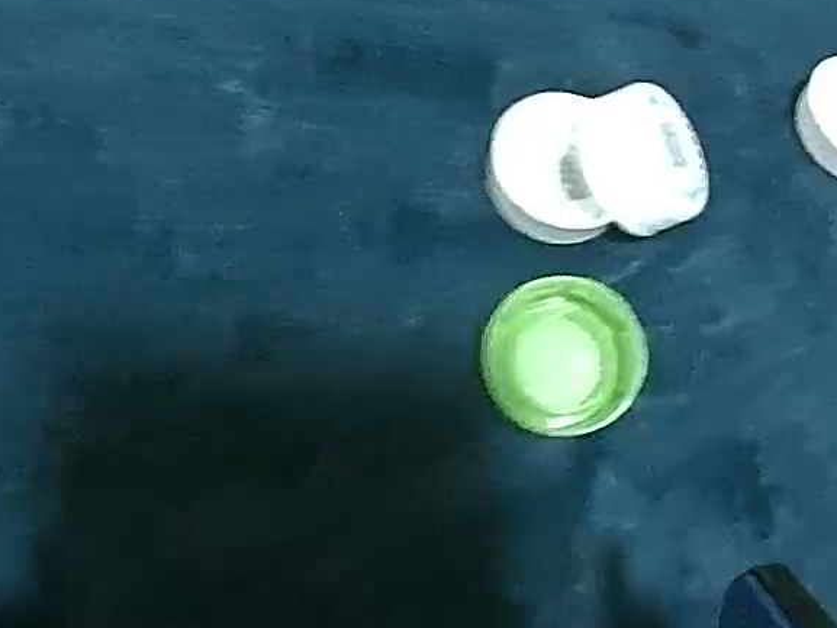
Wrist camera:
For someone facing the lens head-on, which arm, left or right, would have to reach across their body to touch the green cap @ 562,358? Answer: right
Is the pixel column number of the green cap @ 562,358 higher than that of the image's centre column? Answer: yes
